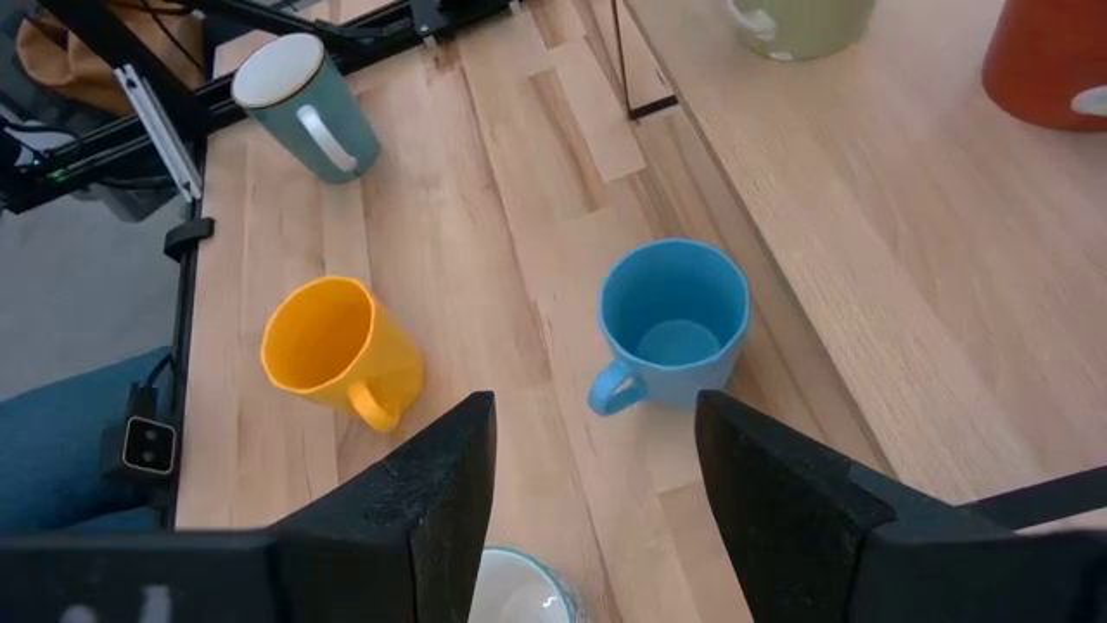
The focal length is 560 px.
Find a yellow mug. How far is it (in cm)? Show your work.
Position in the image: (329, 327)
Opposite edges: (274, 315), (422, 379)
Size in the image = √((422 - 274)² + (379 - 315)²) = 161 px
Actual size ≈ 11.8 cm
Distance = focal length · actual size / size in the image = 560 · 11.8 / 161 = 41.0 cm
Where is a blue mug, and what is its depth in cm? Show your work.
Position in the image: (675, 295)
Opposite edges: (663, 406), (683, 239)
Size in the image = √((683 - 663)² + (406 - 239)²) = 168 px
Actual size ≈ 10.9 cm
Distance = focal length · actual size / size in the image = 560 · 10.9 / 168 = 36.3 cm
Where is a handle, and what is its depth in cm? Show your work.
Position in the image: (343, 161)
Opposite edges: (301, 108), (351, 171)
Size in the image = √((351 - 301)² + (171 - 108)²) = 80 px
Actual size ≈ 7.6 cm
Distance = focal length · actual size / size in the image = 560 · 7.6 / 80 = 53.2 cm
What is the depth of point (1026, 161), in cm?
26.0
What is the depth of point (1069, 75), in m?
0.24
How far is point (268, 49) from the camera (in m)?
0.53
